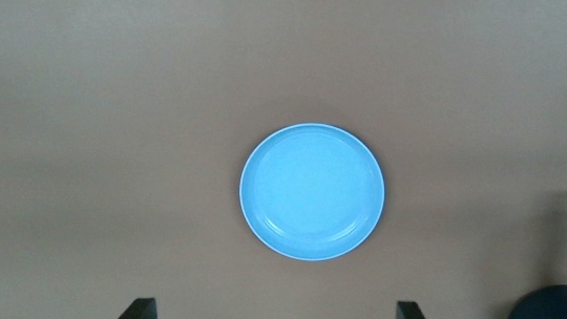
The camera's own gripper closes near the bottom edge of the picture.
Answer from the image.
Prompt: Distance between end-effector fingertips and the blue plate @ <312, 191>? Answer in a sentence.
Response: The blue plate @ <312, 191> is located 418mm from the end effector's fingertips.

